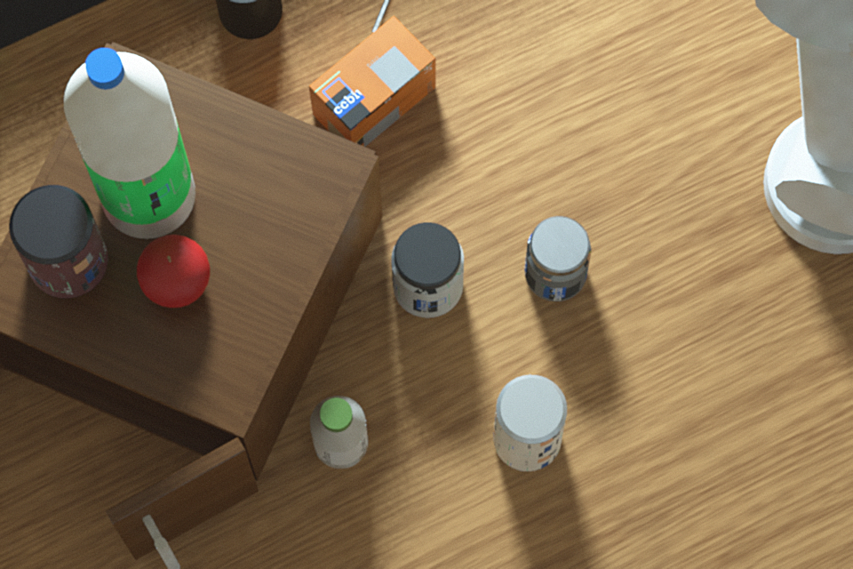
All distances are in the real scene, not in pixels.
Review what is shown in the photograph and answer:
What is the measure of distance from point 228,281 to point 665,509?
1.578 ft

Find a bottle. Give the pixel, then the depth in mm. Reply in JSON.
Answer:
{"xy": [131, 143], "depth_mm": 2007}

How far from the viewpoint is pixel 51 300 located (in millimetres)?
2214

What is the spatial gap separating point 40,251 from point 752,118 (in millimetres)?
763

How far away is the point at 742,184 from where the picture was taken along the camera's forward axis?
7.970 feet

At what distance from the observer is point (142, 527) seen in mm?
2219

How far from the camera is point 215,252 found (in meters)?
2.227

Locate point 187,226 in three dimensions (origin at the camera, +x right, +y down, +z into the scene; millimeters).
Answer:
(-222, -54, 2235)

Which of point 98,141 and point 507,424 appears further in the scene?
point 507,424

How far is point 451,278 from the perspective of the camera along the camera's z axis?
230.3 cm

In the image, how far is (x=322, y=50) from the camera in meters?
2.475

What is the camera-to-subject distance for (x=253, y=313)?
2.210 m

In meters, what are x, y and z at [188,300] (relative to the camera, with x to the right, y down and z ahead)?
(-0.215, 0.015, 2.178)

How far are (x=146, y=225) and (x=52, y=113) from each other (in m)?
0.313

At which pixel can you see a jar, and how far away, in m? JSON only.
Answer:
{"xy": [557, 259], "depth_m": 2.308}

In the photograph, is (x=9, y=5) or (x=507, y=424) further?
(x=9, y=5)

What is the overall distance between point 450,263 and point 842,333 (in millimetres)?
404

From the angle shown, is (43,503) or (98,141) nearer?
(98,141)

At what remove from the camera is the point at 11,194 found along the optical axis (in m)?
2.430
